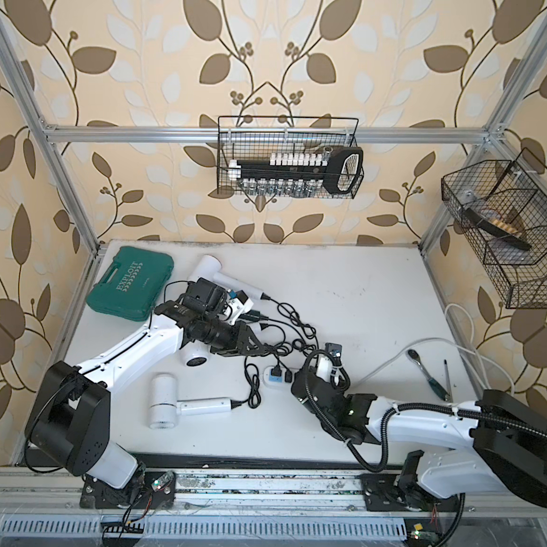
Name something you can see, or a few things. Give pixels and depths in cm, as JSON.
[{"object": "green plastic tool case", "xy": [130, 285], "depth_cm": 105.6}, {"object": "black white socket set", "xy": [340, 171], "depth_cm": 85.7}, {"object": "black brush in basket", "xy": [504, 230], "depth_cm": 76.2}]
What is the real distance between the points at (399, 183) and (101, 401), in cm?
103.3
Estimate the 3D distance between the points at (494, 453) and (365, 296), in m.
0.710
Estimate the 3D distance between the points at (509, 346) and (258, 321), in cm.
64.7
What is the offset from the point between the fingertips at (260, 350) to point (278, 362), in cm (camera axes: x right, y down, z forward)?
4.9, 4.2, 6.4
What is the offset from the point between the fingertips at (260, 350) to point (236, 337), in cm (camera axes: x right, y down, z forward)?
-5.5, -4.4, -8.1
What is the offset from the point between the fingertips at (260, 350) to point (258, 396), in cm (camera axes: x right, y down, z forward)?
-0.1, 13.1, 8.2
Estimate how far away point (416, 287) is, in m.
1.111
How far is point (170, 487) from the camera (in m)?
0.752
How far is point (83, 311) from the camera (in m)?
1.074
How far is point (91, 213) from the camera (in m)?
1.176
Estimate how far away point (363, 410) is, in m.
0.619
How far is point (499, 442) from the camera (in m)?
0.432
